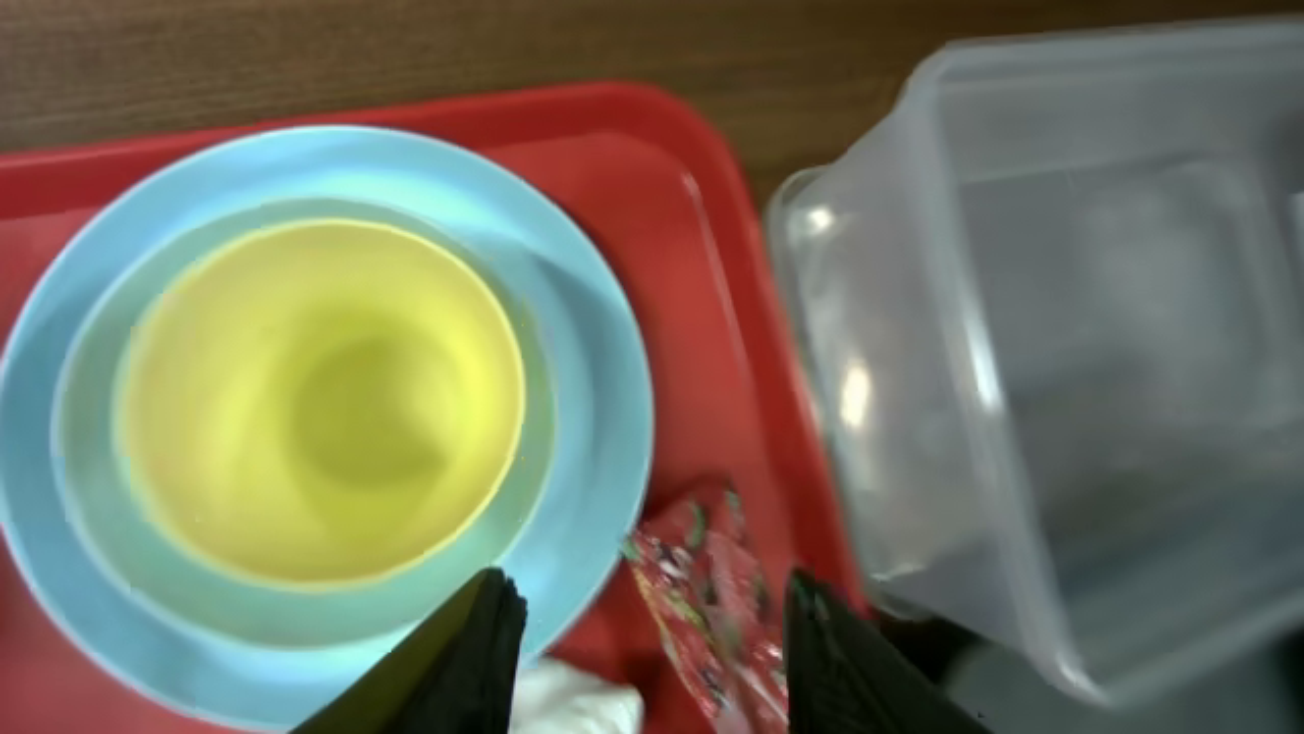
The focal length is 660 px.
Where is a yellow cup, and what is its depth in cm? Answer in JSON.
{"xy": [318, 416], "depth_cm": 20.8}
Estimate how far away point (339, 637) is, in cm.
20.6
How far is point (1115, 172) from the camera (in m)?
0.321
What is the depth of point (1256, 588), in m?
0.200
